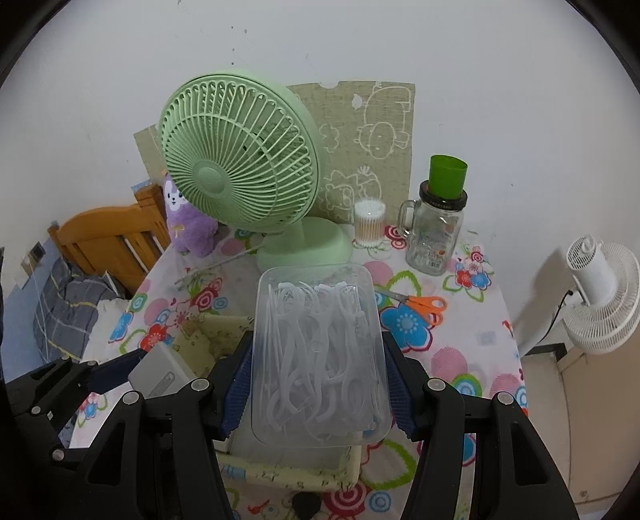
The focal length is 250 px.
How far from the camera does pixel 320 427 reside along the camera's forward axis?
0.090 m

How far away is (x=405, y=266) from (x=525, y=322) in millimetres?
711

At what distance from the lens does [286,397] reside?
9.6cm

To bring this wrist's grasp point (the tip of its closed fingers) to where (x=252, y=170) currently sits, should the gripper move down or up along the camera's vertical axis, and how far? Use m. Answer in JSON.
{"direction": "up", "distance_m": 0.136}

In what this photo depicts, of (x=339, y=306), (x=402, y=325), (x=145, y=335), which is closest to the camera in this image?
(x=339, y=306)

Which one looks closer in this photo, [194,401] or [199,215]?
[194,401]

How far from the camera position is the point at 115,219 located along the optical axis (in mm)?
550

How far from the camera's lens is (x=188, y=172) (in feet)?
0.774

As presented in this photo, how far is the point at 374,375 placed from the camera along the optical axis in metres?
0.100

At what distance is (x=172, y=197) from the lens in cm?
42.2

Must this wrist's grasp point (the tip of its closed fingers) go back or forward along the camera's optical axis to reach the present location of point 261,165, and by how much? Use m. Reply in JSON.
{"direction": "forward", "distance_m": 0.082}

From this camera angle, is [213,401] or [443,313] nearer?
[213,401]

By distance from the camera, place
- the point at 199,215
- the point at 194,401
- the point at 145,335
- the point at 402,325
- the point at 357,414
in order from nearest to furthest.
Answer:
the point at 194,401
the point at 357,414
the point at 402,325
the point at 145,335
the point at 199,215

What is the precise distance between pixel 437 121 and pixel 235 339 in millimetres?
455

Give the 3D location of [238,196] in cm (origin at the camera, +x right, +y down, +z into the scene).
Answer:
(-8.6, -8.4, 24.7)

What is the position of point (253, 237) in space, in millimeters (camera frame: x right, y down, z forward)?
(-139, -78, 511)

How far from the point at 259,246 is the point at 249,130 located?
0.286m

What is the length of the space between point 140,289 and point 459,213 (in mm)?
619

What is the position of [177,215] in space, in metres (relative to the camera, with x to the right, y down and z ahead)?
(-0.283, -0.118, 0.429)

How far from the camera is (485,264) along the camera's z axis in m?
0.384

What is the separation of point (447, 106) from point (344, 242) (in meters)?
0.317

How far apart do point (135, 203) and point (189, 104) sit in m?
0.506

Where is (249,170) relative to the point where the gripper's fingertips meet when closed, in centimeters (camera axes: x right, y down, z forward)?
(-6.8, -13.7, 8.8)

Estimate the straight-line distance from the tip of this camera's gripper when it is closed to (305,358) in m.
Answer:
0.024

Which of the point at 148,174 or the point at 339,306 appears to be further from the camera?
the point at 148,174

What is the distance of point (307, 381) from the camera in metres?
0.100

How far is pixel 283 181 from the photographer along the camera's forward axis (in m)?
0.230
